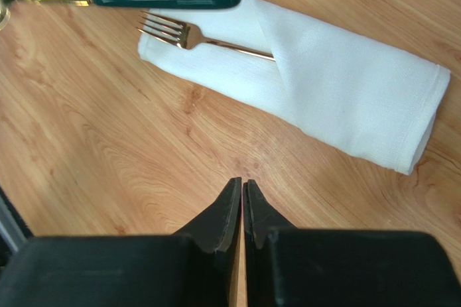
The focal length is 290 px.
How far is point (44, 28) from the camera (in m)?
0.364
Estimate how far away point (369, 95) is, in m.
0.202
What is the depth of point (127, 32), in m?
0.315
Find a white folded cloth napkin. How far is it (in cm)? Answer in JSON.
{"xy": [354, 93], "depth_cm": 20.6}
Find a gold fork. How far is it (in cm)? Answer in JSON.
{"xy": [173, 34], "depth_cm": 26.8}
